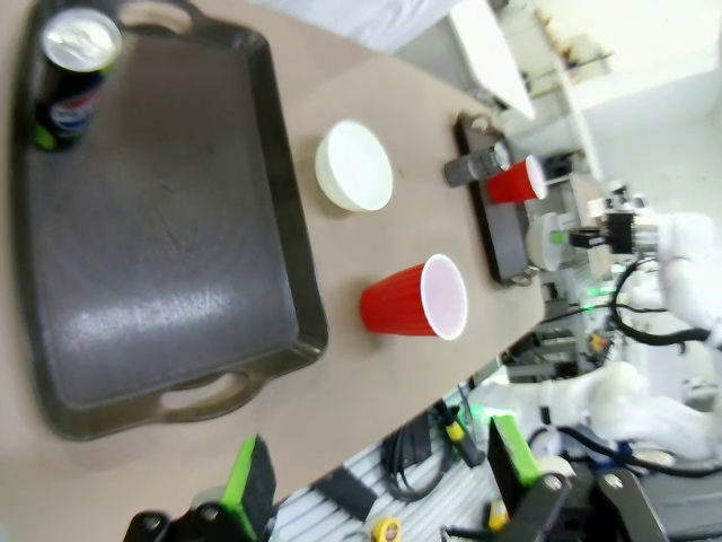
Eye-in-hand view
- Estimate depth: point 46,338. In metres, please.
- approximately 0.25 m
- Estimate depth: point 558,120. In metres, please.
- approximately 4.05 m
- Estimate depth: point 633,158. In metres, please.
- approximately 4.33 m
